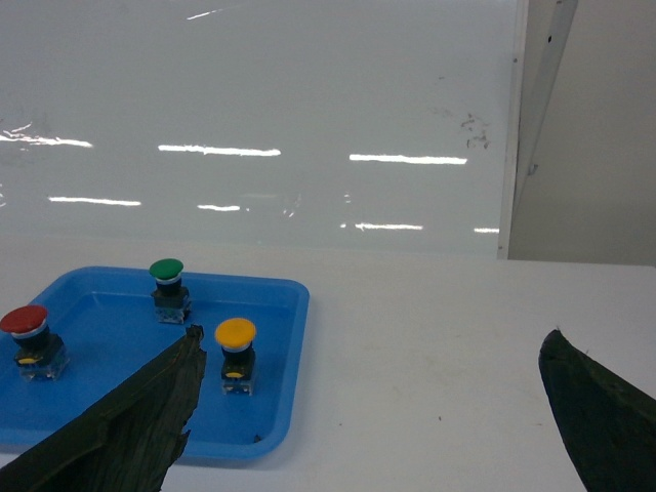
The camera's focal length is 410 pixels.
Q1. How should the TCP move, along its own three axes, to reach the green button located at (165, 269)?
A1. 207 mm left / 180 mm down / 326 mm forward

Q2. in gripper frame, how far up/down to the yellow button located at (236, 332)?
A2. 188 mm down

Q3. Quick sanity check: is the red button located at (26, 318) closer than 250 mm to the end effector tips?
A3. no

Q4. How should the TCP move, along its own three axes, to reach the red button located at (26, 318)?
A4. 307 mm left / 179 mm down / 232 mm forward

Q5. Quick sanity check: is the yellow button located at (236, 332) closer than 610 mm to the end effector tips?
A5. yes

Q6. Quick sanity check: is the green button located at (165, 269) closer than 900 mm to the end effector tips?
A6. yes

